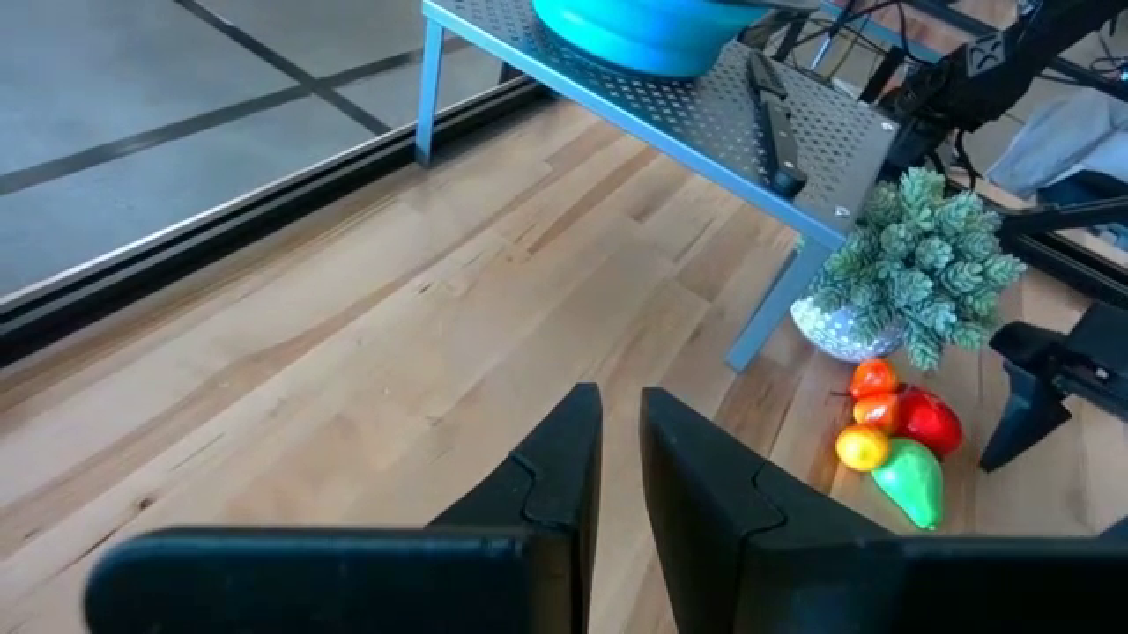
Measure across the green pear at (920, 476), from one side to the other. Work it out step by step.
Actual span ≈ 4.0 cm
Edge pixels: (896, 501), (937, 460)
Span in the image = √((937 - 896)² + (501 - 460)²) = 58 px
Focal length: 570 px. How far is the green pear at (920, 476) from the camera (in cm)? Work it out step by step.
Depth = focal length × actual span / span in the image = 570 × 4.0 / 58 = 39.3 cm
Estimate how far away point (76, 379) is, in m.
0.293
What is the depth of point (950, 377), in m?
0.482
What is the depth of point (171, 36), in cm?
206.6
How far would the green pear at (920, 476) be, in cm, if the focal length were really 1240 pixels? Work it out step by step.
Depth = focal length × actual span / span in the image = 1240 × 4.0 / 58 = 85.5 cm
